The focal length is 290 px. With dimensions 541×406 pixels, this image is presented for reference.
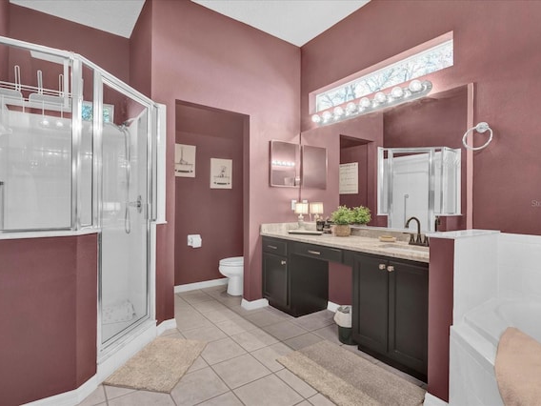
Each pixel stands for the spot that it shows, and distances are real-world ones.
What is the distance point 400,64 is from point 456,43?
56cm

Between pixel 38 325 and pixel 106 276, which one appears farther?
pixel 106 276

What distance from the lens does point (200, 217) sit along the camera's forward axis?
4.04 meters

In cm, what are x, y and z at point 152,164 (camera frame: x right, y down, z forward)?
(-110, -36, 264)

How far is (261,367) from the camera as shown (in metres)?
2.10

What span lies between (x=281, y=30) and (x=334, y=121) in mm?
1296

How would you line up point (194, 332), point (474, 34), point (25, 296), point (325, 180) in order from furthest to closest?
point (325, 180), point (194, 332), point (474, 34), point (25, 296)

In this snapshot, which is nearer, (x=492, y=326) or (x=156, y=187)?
(x=492, y=326)

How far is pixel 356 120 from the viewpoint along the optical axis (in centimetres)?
306

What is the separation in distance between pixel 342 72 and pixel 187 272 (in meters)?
3.20

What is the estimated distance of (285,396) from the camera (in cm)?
179

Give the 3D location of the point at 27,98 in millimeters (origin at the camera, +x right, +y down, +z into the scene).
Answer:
(-1995, -854, 2281)

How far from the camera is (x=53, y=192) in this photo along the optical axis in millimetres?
2042

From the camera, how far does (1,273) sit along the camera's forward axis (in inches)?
60.9

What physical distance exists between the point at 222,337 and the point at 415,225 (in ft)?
6.52

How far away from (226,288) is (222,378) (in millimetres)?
2130

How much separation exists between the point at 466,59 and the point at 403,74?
1.95ft

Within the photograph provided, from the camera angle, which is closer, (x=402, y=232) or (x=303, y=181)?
(x=402, y=232)

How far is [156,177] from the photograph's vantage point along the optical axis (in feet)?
8.68

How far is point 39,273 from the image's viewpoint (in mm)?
1642

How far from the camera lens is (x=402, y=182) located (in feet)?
8.57

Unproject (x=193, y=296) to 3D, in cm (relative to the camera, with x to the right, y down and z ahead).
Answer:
(-100, 122, 367)

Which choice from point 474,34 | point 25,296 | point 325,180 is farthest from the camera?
point 325,180
